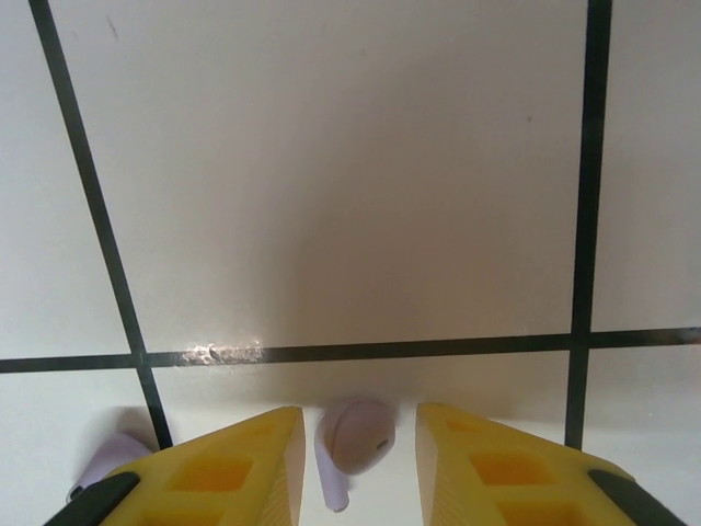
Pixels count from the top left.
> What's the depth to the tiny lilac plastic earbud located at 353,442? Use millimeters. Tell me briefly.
Somewhere near 95 mm.
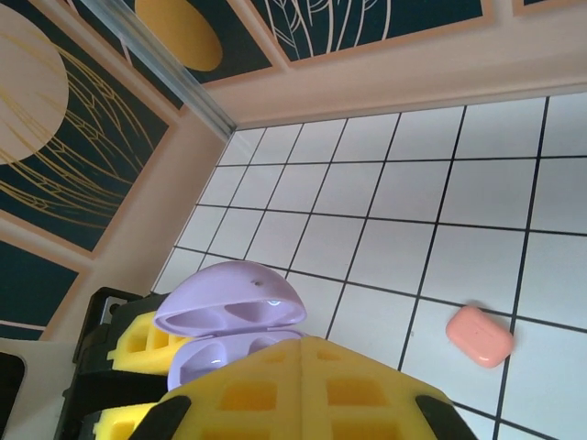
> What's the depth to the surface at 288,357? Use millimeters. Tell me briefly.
Somewhere near 78 mm.
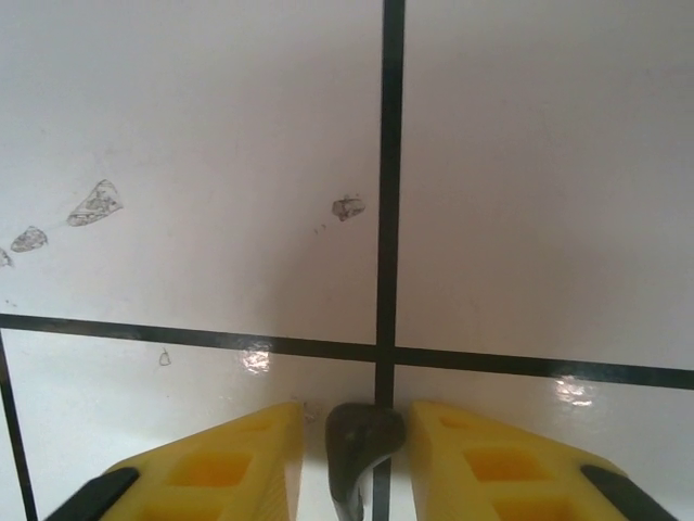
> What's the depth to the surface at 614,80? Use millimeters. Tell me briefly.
Somewhere near 70 mm.
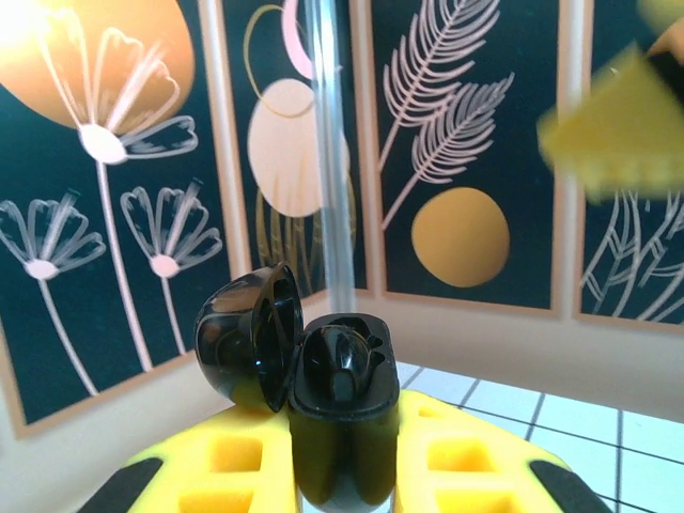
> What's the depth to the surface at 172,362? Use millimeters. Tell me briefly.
Somewhere near 600 mm.
